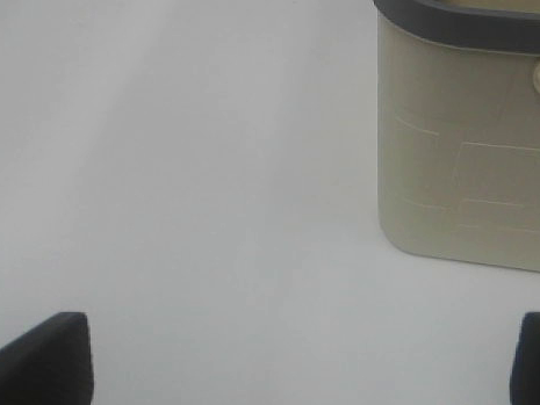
The beige bin at 511,176 — depth? Tell me briefly.
Its depth is about 308 mm.
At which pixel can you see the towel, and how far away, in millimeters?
The camera can't see the towel from here.
